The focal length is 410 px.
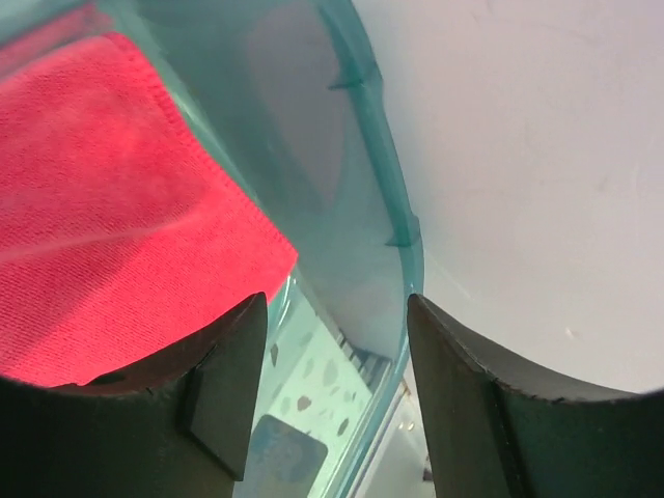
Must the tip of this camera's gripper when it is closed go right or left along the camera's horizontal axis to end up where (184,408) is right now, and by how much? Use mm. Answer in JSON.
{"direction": "left", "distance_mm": 26}

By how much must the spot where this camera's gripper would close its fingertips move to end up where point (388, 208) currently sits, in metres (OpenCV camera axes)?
(0.028, -0.044, 0.073)

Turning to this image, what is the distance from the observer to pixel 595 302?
0.730 feet

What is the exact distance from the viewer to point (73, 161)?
0.152 m

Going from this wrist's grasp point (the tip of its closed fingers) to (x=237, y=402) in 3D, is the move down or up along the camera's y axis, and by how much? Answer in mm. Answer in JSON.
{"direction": "down", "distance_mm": 21}

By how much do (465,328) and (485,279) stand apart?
0.154 meters

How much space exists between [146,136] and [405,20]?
115mm

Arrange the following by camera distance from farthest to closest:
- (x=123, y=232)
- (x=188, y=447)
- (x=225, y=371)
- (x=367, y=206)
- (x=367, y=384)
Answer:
(x=367, y=384) > (x=367, y=206) > (x=123, y=232) > (x=225, y=371) > (x=188, y=447)

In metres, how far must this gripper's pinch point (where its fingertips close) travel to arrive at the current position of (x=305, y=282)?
0.150

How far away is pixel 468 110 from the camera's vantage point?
6.75 inches

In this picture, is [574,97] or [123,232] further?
[123,232]

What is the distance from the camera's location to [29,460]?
0.042 metres

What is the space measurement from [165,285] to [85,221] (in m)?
0.047

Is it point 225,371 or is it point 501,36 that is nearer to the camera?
point 225,371

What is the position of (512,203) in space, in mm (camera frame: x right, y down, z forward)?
(84, -25, 198)

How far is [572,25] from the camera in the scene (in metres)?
0.130

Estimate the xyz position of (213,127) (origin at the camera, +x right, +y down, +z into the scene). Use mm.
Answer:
(-64, -64, 204)

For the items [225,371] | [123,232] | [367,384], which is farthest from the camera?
[367,384]

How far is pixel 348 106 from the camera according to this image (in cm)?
17.9

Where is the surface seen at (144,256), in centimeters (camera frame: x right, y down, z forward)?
(-8.7, 0.1, 18.1)

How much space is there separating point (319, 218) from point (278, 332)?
0.090 metres

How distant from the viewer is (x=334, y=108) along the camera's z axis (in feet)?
0.594

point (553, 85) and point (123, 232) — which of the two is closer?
point (553, 85)

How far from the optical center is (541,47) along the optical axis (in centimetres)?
13.9

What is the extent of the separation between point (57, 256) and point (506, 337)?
0.901 ft

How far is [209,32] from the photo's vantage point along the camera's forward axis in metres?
0.165

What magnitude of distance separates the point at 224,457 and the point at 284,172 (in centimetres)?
15.6
